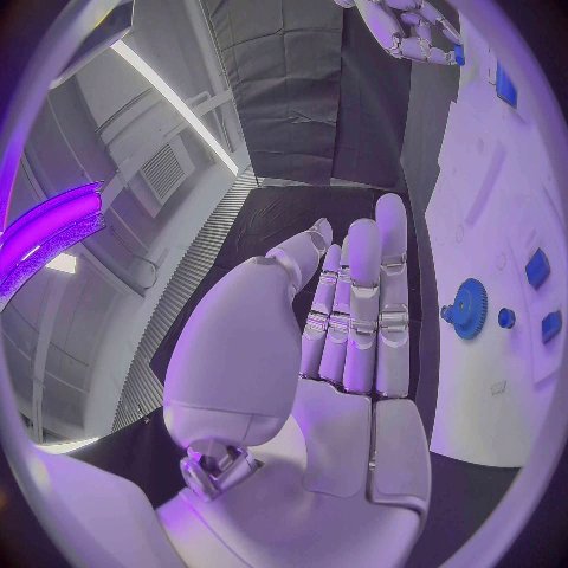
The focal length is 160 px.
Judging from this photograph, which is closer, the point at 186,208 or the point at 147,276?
the point at 147,276

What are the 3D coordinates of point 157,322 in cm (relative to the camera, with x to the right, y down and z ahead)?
(-92.1, 21.5, 93.1)

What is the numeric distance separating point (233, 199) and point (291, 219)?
2.310 ft

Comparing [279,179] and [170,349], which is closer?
[170,349]

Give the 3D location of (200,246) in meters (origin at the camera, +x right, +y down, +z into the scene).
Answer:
(-0.699, -0.250, 1.194)

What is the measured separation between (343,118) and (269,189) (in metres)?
0.767

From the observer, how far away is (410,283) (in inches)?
26.44

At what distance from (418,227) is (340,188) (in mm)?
903

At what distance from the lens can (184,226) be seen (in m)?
1.305

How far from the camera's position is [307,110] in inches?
32.69

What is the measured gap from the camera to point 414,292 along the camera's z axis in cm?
65.9

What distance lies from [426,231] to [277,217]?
0.963 m

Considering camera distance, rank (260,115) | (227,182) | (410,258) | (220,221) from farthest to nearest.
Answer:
(227,182)
(220,221)
(260,115)
(410,258)

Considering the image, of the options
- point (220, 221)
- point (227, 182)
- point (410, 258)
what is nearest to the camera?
point (410, 258)

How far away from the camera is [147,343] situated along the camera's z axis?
867 mm

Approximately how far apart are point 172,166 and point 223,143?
1.160 m

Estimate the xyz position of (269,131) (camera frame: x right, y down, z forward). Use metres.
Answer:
(-0.133, -0.945, 1.031)

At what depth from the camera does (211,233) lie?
124.1 centimetres

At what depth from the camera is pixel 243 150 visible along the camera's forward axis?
6.789 feet

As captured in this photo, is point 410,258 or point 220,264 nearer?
point 410,258

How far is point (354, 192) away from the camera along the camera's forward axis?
1048mm

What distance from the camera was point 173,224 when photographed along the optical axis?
51.98 inches

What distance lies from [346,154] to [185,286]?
4.481ft
